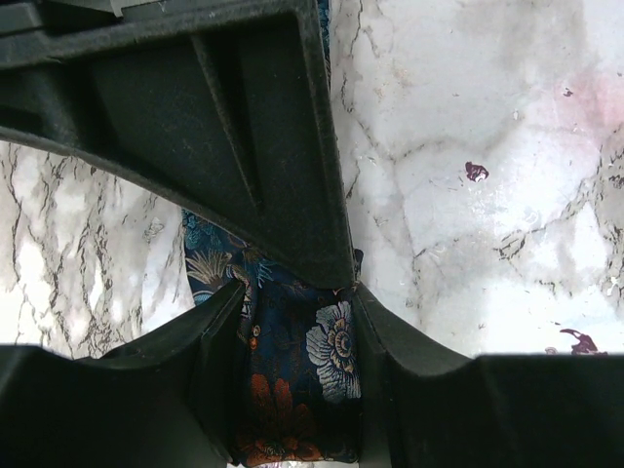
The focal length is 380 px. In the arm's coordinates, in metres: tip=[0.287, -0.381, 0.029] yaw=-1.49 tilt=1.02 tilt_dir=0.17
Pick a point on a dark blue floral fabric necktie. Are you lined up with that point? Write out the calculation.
Dark blue floral fabric necktie: pixel (295, 351)
Going straight down, the gripper lands at: (298, 286)
Offset right in the picture ≈ 0.005 m
Offset up in the picture ≈ -0.020 m
Picture right, in the arm's axes = (cos(yaw), sin(yaw)) = (cos(-1.49), sin(-1.49)) = (0.081, -0.997)
Picture up, in the arm's axes = (-sin(yaw), cos(yaw)) = (0.997, 0.081)
Move = offset right × picture right + offset up × picture up = 0.005 × (0.081, -0.997) + (-0.020) × (0.997, 0.081) = (-0.020, -0.007) m
Target = tip + move = (0.287, -0.381) + (-0.020, -0.007) = (0.267, -0.388) m
Length of the move = √((-0.020)² + (-0.007)²) = 0.021 m
Lined up (within 0.02 m)? 0.021 ≥ 0.02, so no
